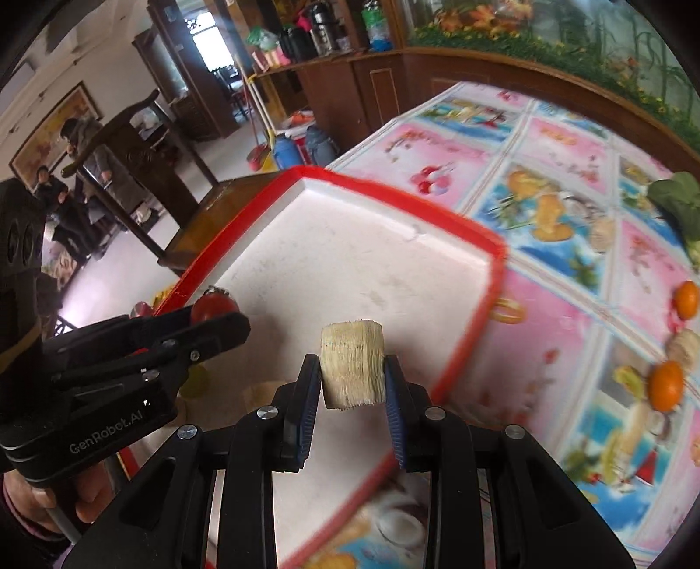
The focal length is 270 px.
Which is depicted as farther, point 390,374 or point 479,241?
point 479,241

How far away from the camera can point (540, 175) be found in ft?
0.678

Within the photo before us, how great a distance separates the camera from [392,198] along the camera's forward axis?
190 mm

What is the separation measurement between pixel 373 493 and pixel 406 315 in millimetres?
110

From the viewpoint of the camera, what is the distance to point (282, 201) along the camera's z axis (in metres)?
0.236

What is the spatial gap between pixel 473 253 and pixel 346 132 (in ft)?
4.728

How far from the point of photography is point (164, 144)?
2.439m

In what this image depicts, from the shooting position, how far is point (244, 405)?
156mm

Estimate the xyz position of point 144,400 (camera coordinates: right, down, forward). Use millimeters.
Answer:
(-65, 34, 62)

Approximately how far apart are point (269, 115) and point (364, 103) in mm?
900

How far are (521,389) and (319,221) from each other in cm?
19.7

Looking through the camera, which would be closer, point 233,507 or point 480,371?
point 233,507

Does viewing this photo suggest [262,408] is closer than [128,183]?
Yes

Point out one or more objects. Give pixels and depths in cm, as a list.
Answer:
- tablecloth (569, 307): 13.9 cm
- pale chunk (353, 364): 10.6 cm

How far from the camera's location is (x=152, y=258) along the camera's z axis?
1.712 meters

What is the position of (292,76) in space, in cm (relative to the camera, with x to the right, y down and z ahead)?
(-39.2, -153.5, 143.2)

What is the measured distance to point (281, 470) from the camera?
6.4 cm

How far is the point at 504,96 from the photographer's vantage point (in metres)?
0.296
